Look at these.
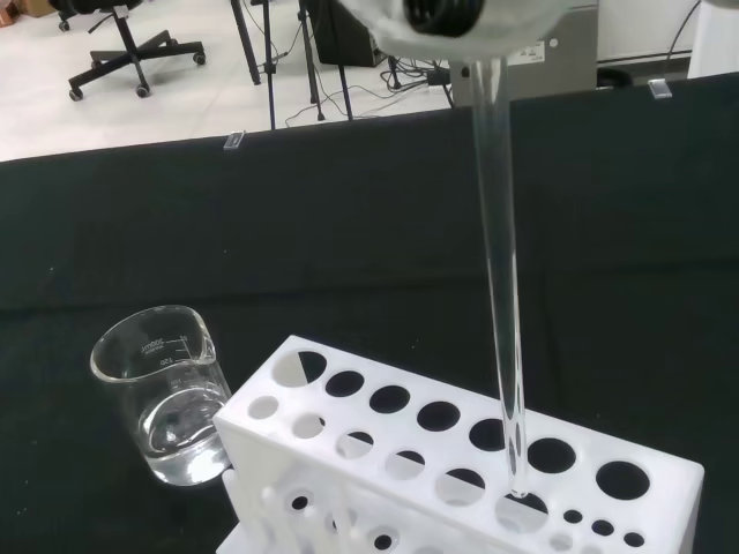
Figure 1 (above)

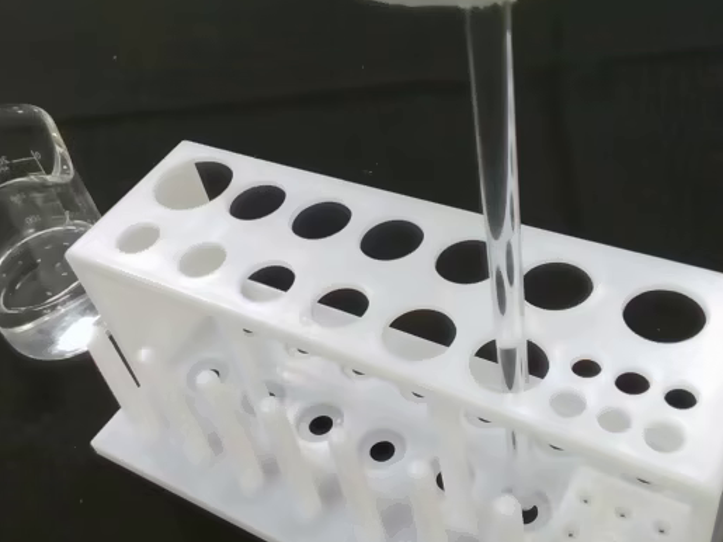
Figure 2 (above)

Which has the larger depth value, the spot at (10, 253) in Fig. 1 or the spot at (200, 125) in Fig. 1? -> Probably the spot at (200, 125) in Fig. 1.
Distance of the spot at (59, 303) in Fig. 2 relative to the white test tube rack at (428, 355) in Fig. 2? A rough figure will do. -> Close to 8 in.
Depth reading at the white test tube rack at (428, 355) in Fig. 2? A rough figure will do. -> Close to 10 in.
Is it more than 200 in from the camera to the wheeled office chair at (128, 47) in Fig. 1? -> no
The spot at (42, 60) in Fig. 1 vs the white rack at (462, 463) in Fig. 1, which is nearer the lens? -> The white rack at (462, 463) in Fig. 1 sits closer.
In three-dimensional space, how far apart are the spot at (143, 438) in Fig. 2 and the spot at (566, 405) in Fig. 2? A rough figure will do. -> Around 7 in, point to point.
